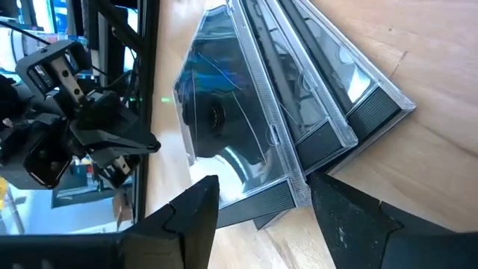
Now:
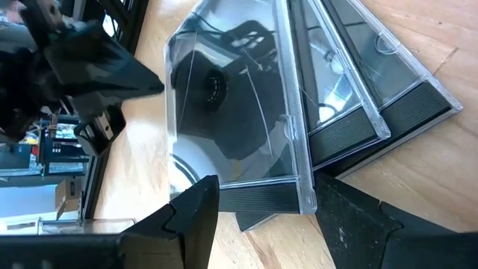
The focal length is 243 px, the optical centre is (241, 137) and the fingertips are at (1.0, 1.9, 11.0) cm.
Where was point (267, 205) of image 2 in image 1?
[271, 204]
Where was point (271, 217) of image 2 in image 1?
[281, 214]
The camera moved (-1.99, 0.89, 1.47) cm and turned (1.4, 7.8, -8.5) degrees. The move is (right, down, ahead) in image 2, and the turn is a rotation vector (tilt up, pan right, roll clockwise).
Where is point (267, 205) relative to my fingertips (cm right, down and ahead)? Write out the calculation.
Match in image 1: (271, 204)
Lens distortion: small
Corrected for the turn = (271, 204) rotated by (-1.4, -7.8, 8.5) degrees = (227, 211)
Parallax in x = 227 - 267 = -40 px
Pixels from centre = 227 - 241 = -14 px
Depth = (focal length * move right - pixels from centre * move ahead) / parallax = (243 * (-1.99) - (-14) * 1.47) / (-40) = (-483.57 - (-20.58)) / (-40) = -462.99 / (-40) = 11.6 cm
Right of the camera = (x - centre x) * depth / focal length = (267 - 241) * 11.6 / 243 = 1.2 cm
Down from the camera = (y - centre y) * depth / focal length = (205 - 137) * 11.6 / 243 = 3.2 cm
From the fingertips = (right, down, depth) - fingertips = (1.2, 3.2, 11.6) - (1.0, 1.9, 11.0) = (0.2, 1.3, 0.6) cm
Between the fingers? maybe
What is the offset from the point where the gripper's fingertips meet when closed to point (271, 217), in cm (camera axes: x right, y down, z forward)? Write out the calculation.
Match in image 1: (281, 214)
Lens distortion: small
Corrected for the turn = (281, 214) rotated by (-1.4, -7.8, 8.5) degrees = (236, 222)
Parallax in x = 236 - 271 = -35 px
Pixels from centre = 236 - 241 = -5 px
Depth = (focal length * move right - pixels from centre * move ahead) / parallax = (243 * (-1.99) - (-5) * 1.47) / (-35) = (-483.57 - (-7.35)) / (-35) = -476.22 / (-35) = 13.6 cm
Right of the camera = (x - centre x) * depth / focal length = (271 - 241) * 13.6 / 243 = 1.7 cm
Down from the camera = (y - centre y) * depth / focal length = (217 - 137) * 13.6 / 243 = 4.5 cm
From the fingertips = (right, down, depth) - fingertips = (1.7, 4.5, 13.6) - (1.0, 1.9, 11.0) = (0.7, 2.6, 2.6) cm
Between the fingers? no
